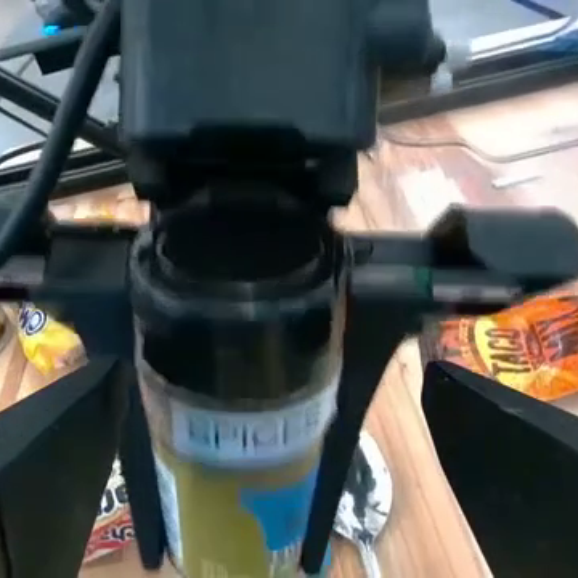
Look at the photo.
Operator: If every pixel's x were replaced by width minus x, which side would the orange snack packet at pixel (569, 344) land on, left or right?
Robot: left
Operator: If the orange snack packet at pixel (569, 344) stays put and the spoon at pixel (365, 504) is nudged so they touch, which way is the spoon at pixel (365, 504) nudged, left or right, as the camera sees it?
Robot: right
